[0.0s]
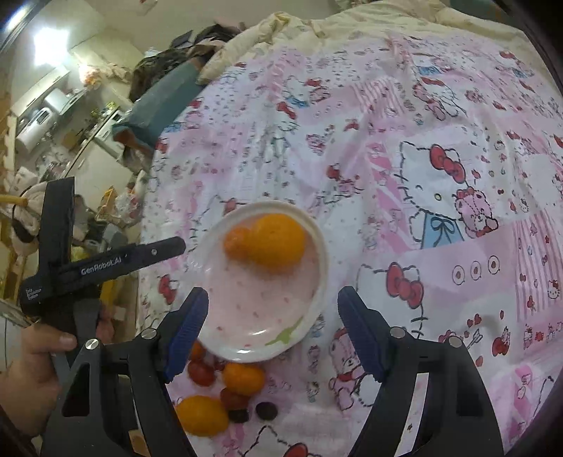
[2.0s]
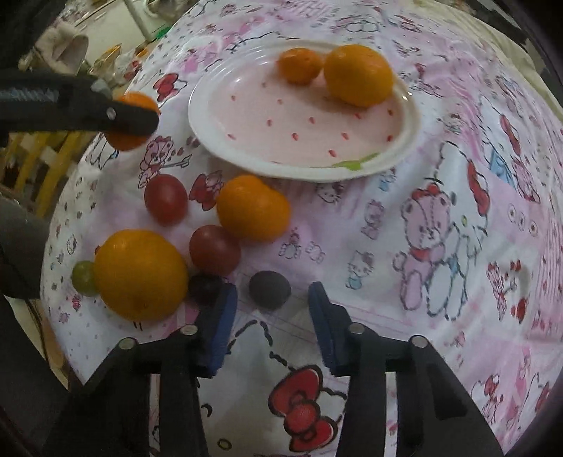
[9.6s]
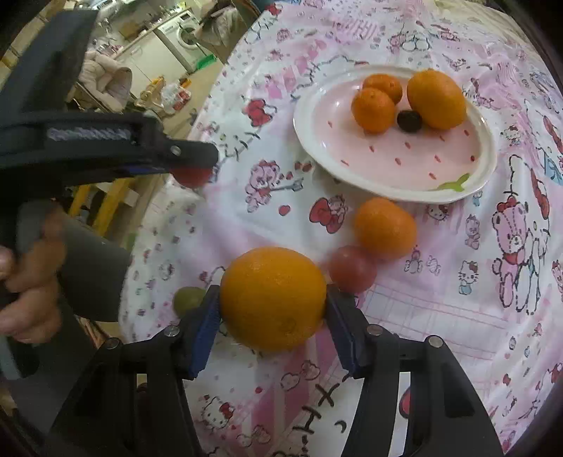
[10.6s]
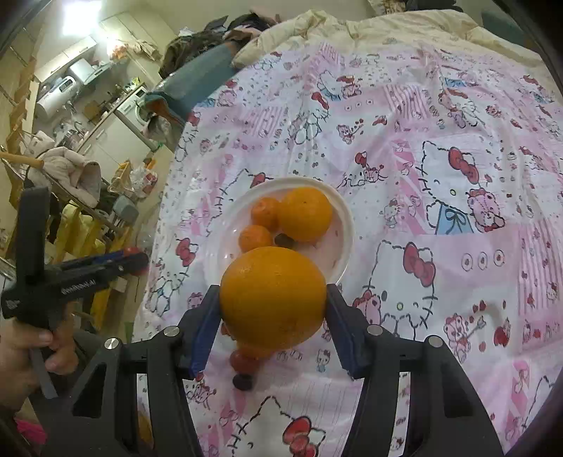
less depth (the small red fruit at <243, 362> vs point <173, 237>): the small red fruit at <243, 362>
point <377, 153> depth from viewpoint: 273mm
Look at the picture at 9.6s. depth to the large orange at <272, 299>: 98mm
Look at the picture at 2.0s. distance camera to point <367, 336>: 70mm
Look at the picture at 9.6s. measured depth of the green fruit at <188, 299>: 147mm
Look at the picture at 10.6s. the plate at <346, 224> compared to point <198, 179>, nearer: the plate at <346, 224>
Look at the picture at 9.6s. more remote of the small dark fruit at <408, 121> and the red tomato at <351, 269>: the small dark fruit
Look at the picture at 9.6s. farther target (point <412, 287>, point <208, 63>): point <208, 63>
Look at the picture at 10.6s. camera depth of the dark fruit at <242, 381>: 202mm
